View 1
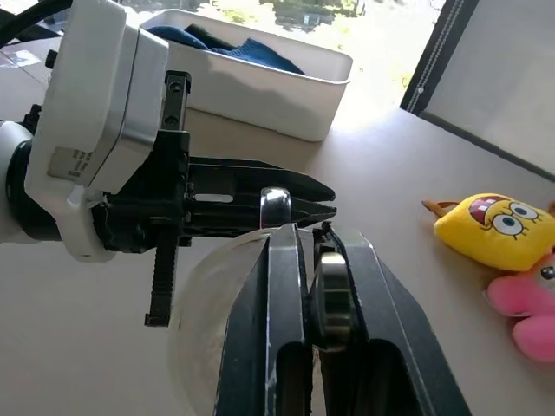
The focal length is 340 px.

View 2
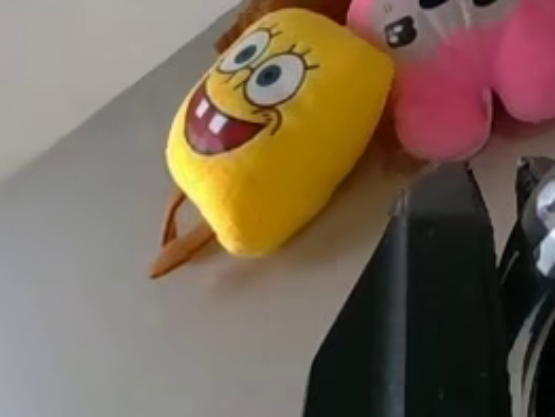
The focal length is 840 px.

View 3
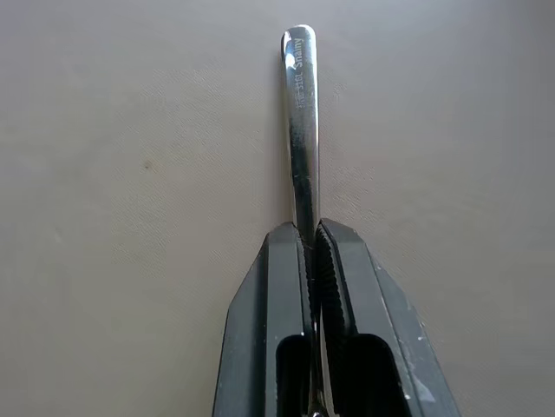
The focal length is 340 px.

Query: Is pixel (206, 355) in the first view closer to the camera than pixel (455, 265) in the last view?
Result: No.
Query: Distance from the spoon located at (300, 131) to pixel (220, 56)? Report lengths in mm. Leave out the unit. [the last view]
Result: 46
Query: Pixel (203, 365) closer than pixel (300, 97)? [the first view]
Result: Yes.
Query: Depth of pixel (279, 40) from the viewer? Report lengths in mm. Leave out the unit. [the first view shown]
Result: 450
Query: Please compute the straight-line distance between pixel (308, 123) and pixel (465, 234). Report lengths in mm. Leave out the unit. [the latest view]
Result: 59
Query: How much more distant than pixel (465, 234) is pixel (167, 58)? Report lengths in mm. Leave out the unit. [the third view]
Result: 24
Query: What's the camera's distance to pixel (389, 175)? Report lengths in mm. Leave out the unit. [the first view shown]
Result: 435
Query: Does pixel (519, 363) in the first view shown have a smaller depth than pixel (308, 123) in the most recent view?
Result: No.
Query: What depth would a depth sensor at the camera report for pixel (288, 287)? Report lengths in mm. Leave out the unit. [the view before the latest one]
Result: 300
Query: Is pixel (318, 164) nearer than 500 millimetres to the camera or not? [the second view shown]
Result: Yes.
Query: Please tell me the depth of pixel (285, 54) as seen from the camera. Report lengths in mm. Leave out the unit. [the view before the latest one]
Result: 311
